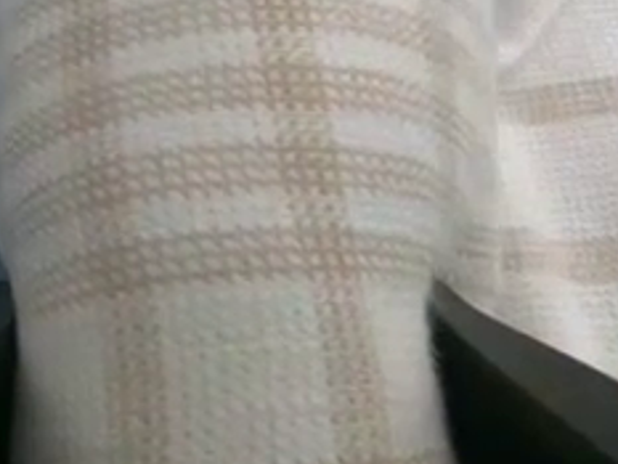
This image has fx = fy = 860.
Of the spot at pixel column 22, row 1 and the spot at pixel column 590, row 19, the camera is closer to the spot at pixel column 22, row 1.
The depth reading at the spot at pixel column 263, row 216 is 9 centimeters.
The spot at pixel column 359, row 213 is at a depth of 9 centimeters.
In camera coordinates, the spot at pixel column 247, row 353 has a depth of 8 centimeters.
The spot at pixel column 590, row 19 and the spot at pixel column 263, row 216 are 9 centimeters apart.
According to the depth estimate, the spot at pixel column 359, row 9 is 10 centimeters from the camera.
